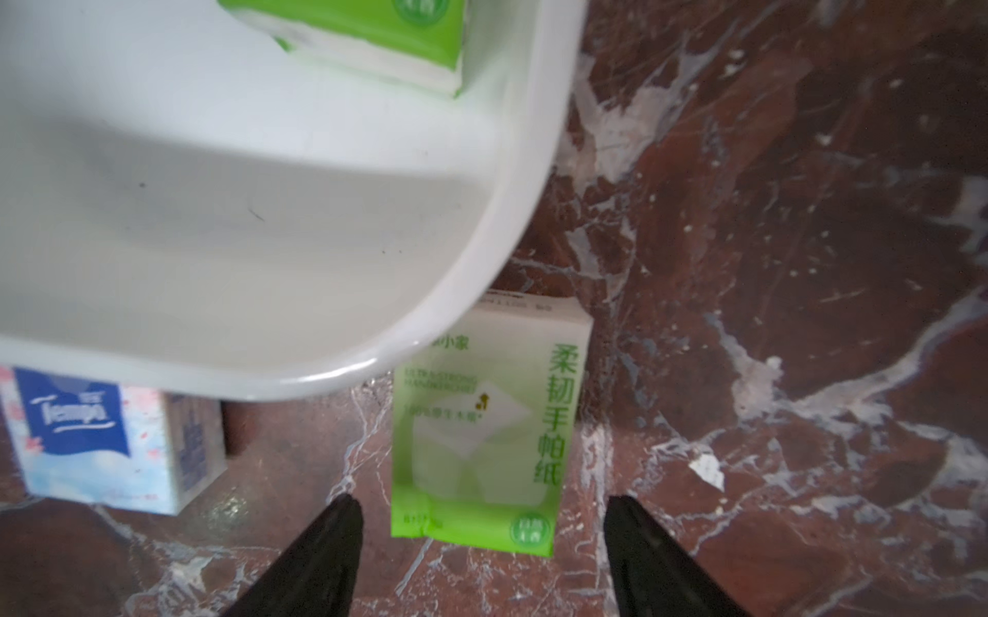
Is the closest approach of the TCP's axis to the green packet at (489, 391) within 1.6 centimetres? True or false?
False.

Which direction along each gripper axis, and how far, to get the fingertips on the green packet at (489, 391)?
Right by 0.1 centimetres; up by 2.7 centimetres; forward by 1.3 centimetres.

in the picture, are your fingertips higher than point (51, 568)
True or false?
True.

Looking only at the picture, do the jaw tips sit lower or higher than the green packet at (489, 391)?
Lower.

